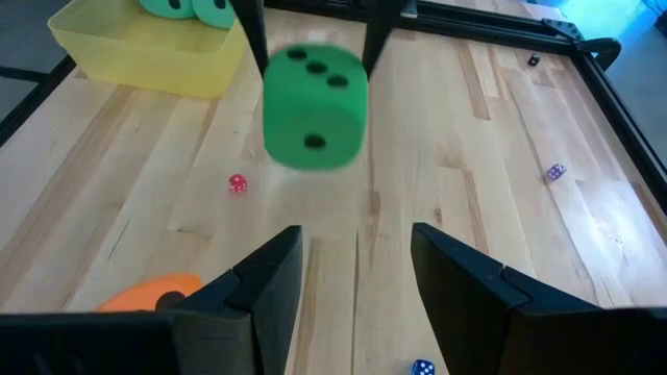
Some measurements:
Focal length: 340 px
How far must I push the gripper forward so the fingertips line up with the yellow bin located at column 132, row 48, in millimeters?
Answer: 286
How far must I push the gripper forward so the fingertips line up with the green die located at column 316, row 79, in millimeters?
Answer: 161
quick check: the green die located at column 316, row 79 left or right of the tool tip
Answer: left
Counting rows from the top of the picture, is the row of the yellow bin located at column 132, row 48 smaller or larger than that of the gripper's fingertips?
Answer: smaller
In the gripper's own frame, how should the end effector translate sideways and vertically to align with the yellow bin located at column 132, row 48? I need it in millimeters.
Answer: 220 left; 68 up
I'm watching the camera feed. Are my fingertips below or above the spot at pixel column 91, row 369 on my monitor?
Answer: above
